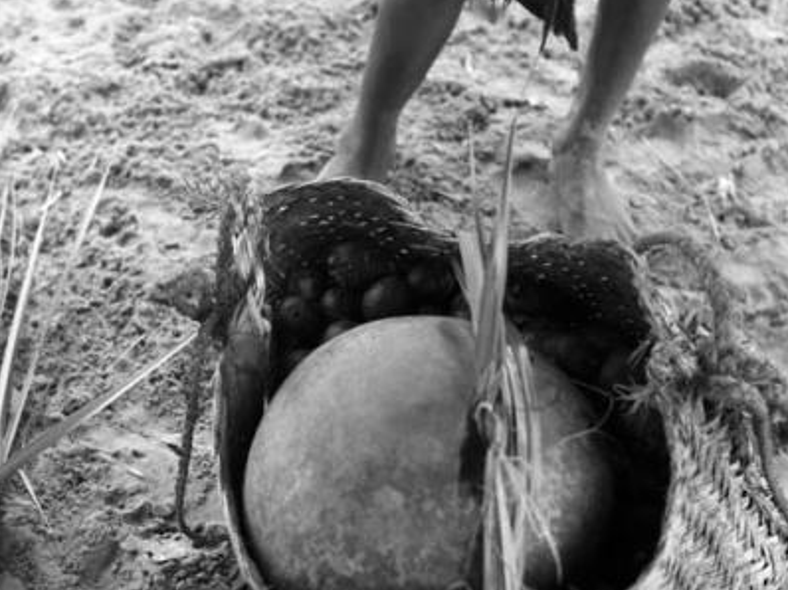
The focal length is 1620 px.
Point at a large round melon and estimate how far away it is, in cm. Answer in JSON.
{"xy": [398, 484], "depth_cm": 119.4}
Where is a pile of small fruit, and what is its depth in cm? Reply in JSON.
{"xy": [426, 292], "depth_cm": 140.9}
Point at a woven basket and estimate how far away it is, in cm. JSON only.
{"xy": [697, 424], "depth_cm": 120.7}
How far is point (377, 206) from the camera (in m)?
1.384
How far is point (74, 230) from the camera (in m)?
1.746
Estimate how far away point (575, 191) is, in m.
1.749
